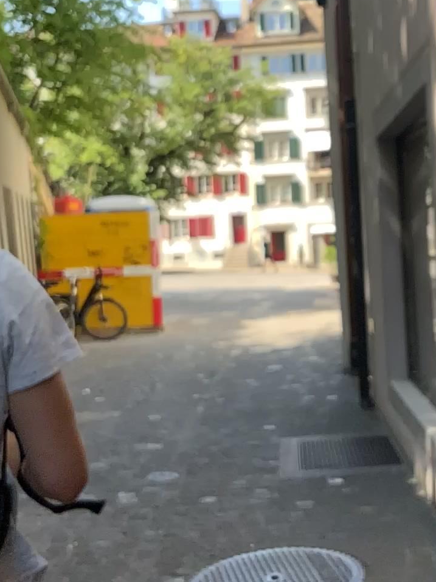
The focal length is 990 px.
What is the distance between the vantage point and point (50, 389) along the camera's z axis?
1437 mm

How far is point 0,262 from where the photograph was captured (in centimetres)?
145

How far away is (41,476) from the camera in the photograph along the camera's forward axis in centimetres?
141

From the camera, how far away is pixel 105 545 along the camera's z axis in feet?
15.7

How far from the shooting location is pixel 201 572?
166 inches

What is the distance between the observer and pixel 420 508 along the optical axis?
495 centimetres
